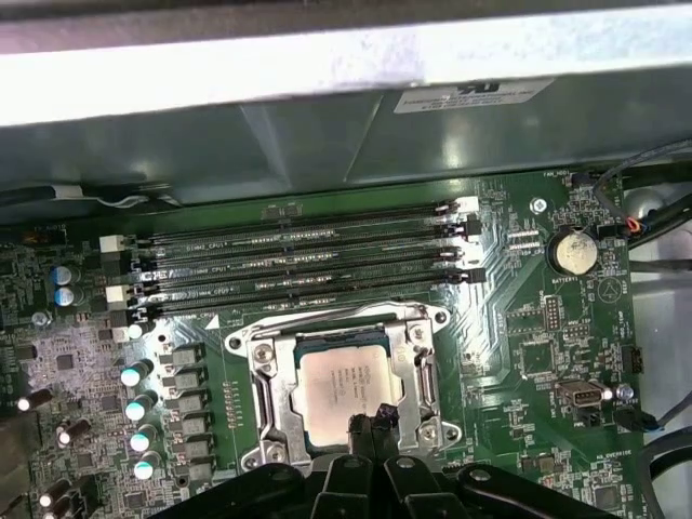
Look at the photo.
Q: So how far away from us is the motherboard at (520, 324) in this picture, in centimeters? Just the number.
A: 20.4
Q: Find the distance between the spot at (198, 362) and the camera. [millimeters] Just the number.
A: 193
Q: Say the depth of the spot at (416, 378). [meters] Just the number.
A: 0.194
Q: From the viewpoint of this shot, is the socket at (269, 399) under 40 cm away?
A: Yes.
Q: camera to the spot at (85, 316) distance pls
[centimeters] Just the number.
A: 18.8
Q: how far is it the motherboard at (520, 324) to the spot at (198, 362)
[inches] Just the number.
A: 5.9
